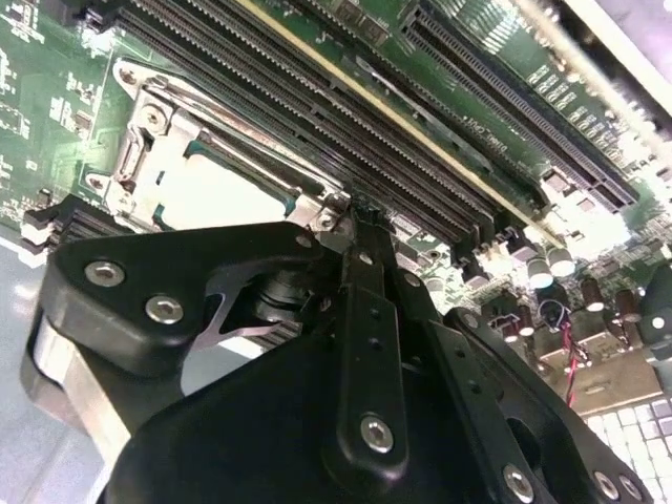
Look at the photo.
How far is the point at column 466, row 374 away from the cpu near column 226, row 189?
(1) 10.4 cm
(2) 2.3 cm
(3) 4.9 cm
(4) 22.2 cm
1
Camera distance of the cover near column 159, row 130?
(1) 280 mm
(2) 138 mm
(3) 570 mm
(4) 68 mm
2
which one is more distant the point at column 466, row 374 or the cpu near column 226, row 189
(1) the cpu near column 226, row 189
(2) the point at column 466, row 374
1
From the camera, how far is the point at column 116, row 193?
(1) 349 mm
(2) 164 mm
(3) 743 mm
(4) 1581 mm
2
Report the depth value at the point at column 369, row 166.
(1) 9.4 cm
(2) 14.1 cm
2
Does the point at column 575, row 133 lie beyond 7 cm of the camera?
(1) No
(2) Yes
2
